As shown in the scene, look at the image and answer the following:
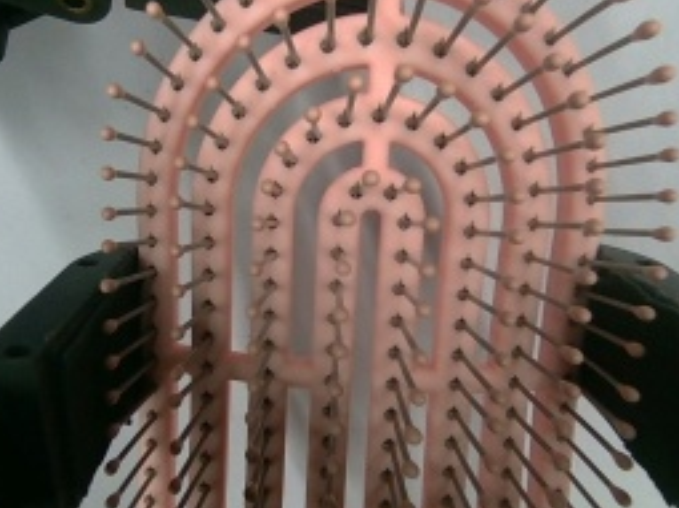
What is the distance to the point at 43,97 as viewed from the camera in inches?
5.13

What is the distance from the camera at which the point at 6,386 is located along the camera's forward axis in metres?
0.060

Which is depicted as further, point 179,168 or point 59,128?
point 59,128

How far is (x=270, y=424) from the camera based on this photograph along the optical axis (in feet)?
0.284

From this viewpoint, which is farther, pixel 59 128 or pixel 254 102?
pixel 59 128

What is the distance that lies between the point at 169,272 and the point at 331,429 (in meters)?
0.033

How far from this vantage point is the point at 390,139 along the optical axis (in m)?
0.079

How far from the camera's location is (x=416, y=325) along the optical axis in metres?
0.085

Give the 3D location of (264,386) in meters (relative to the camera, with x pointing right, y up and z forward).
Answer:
(-0.011, -0.020, 0.085)

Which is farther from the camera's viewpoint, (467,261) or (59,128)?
(59,128)

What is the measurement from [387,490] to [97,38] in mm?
112

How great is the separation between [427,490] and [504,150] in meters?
0.050

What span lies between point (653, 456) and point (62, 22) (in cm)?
13.8

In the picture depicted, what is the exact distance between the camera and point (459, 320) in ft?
0.269

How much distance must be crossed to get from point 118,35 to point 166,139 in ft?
0.217

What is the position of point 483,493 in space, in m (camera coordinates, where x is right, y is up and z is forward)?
(0.021, -0.035, 0.084)

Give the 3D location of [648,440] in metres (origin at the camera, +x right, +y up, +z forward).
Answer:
(0.039, -0.024, 0.074)

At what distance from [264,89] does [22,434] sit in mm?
51

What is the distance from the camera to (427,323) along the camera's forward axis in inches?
3.29

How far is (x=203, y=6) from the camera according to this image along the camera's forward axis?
3.10 inches

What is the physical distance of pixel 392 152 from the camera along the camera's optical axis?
8.2 cm
